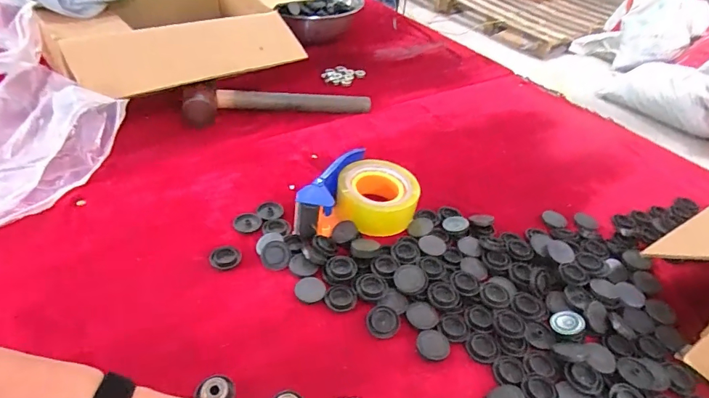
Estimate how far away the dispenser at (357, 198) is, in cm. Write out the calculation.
Endpoints: (296, 193), (420, 193)
Real span ~ 16.1 cm
Span in pixels = 420 - 296 = 124 px
Focal length ~ 430 px
Depth = focal length * real span / span in pixels = 430 * 16.1 / 124 = 55.8 cm
